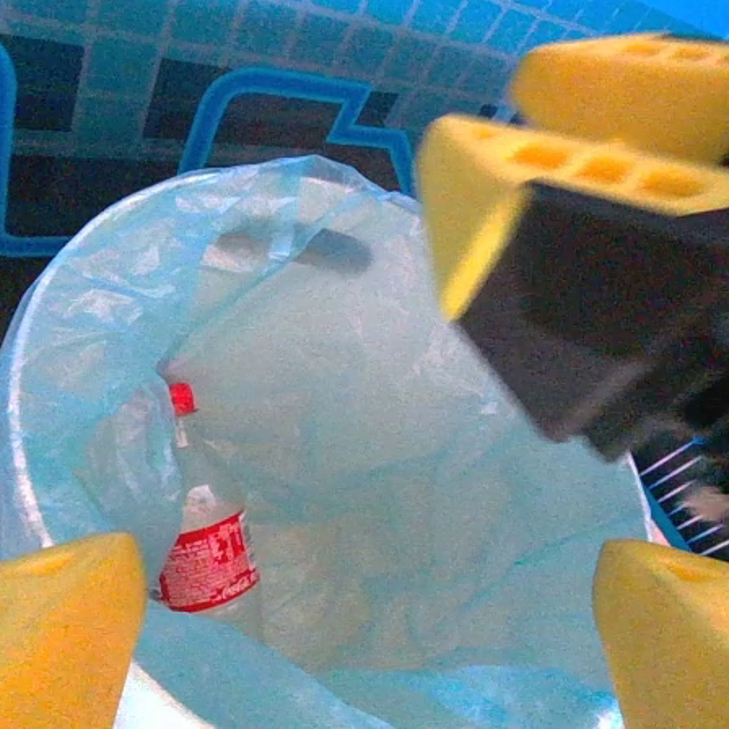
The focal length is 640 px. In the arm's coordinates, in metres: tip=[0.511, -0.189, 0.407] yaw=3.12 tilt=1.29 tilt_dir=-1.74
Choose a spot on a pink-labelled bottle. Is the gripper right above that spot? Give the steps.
Pink-labelled bottle: at (207, 578)
Spot straight below the gripper: (190, 718)
Error right in the image ≈ 0.038 m
Error up in the image ≈ 0.113 m
Image right, in the arm's axes = (cos(yaw), sin(yaw)) = (cos(3.12), sin(3.12)) = (-1.000, 0.022)
Image up, in the arm's axes = (-sin(yaw), cos(yaw)) = (-0.022, -1.000)
Move = error right × image right + error up × image up = 0.038 × (-1.000, 0.022) + 0.113 × (-0.022, -1.000) = (-0.040, -0.112) m
Goal = tip + move = (0.511, -0.189) + (-0.040, -0.112) = (0.471, -0.301) m
Distance to move = √((-0.040)² + (-0.112)²) = 0.119 m
Lined up (within 0.02 m)? 0.119 ≥ 0.02, so no
